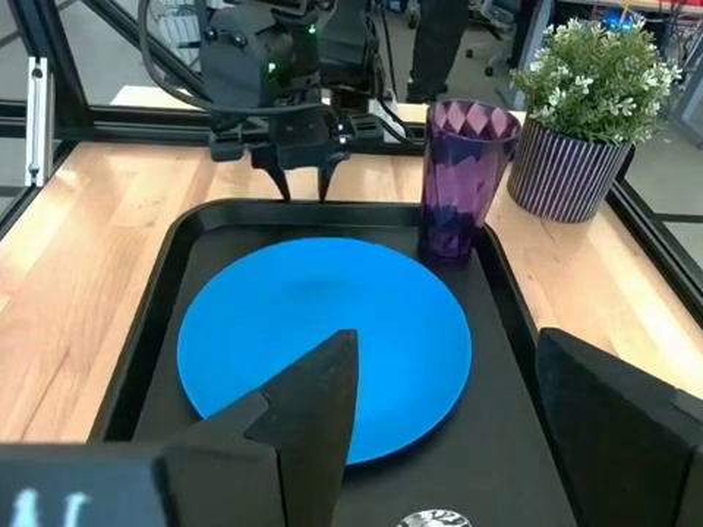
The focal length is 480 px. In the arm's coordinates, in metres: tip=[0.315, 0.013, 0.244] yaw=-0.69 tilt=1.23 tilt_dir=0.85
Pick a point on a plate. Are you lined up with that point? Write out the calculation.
Plate: pixel (314, 300)
Spot straight below the gripper: below the picture
Offset right in the picture ~ -0.069 m
Offset up in the picture ~ 0.249 m
Picture right, in the arm's axes = (cos(yaw), sin(yaw)) = (cos(-0.69), sin(-0.69)) = (0.771, -0.637)
Picture up, in the arm's axes = (-sin(yaw), cos(yaw)) = (0.637, 0.771)
Move = offset right * picture right + offset up * picture up = -0.069 * (0.771, -0.637) + 0.249 * (0.637, 0.771) = (0.105, 0.236) m
Goal = tip + move = (0.315, 0.013) + (0.105, 0.236) = (0.420, 0.249) m
Length of the move = sqrt(0.105**2 + 0.236**2) = 0.258 m
Lined up (within 0.02 m)? 0.258 >= 0.02, so no
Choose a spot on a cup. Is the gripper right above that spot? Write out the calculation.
Cup: pixel (467, 176)
Spot straight below the gripper: below the picture
Offset right in the picture ~ 0.062 m
Offset up in the picture ~ 0.321 m
Picture right, in the arm's axes = (cos(yaw), sin(yaw)) = (cos(-0.69), sin(-0.69)) = (0.771, -0.637)
Picture up, in the arm's axes = (-sin(yaw), cos(yaw)) = (0.637, 0.771)
Move = offset right * picture right + offset up * picture up = 0.062 * (0.771, -0.637) + 0.321 * (0.637, 0.771) = (0.252, 0.208) m
Goal = tip + move = (0.315, 0.013) + (0.252, 0.208) = (0.567, 0.221) m
Length of the move = sqrt(0.252**2 + 0.208**2) = 0.327 m
Lined up (within 0.02 m)? 0.327 >= 0.02, so no
